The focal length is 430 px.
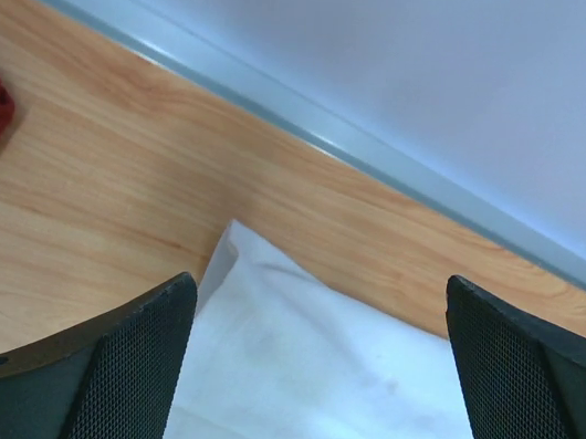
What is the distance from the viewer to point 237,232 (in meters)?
0.252

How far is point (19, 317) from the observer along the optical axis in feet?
0.706

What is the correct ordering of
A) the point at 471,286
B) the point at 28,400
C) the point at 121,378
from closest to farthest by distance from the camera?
1. the point at 28,400
2. the point at 121,378
3. the point at 471,286

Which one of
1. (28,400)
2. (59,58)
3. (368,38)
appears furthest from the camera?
(59,58)

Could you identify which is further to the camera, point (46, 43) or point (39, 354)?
point (46, 43)

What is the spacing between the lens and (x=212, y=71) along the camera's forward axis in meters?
0.265

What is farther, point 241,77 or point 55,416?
point 241,77

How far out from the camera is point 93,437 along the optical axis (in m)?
0.086

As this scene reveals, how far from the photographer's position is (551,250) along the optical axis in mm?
353

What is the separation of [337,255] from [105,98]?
6.40 inches

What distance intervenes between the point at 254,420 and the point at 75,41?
23.2 centimetres

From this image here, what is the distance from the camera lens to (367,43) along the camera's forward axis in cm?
21.8

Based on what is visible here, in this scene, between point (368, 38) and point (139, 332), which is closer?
point (139, 332)

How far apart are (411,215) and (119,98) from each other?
200 mm

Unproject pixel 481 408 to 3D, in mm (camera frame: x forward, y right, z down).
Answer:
(112, 51, 51)

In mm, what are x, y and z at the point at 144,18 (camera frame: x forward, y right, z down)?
(253, -84, -114)

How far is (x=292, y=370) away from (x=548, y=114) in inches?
8.00

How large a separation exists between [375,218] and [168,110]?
14.7 cm

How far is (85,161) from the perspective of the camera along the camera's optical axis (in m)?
0.233

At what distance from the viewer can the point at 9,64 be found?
0.226m

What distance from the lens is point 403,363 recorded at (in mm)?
286

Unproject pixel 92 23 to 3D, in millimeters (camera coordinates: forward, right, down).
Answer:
(244, -109, -107)

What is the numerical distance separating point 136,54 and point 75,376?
213mm
